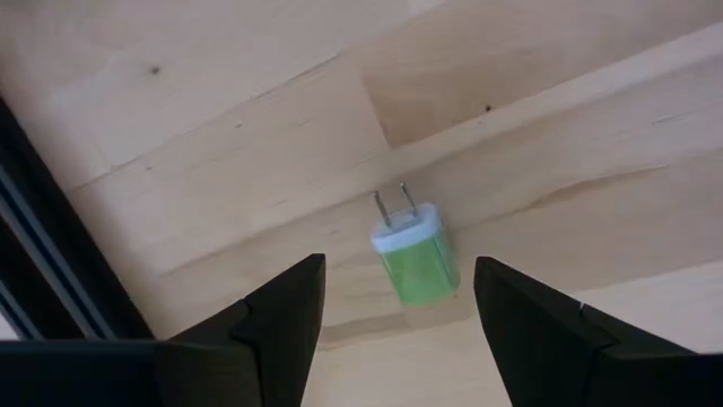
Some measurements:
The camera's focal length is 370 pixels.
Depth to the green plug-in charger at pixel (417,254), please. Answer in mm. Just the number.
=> 152
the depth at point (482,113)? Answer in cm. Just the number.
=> 15.7
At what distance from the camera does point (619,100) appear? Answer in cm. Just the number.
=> 14.6
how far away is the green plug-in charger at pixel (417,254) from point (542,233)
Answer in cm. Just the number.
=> 6.3
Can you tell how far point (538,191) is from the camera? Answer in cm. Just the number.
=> 16.3
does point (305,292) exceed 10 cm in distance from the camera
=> no
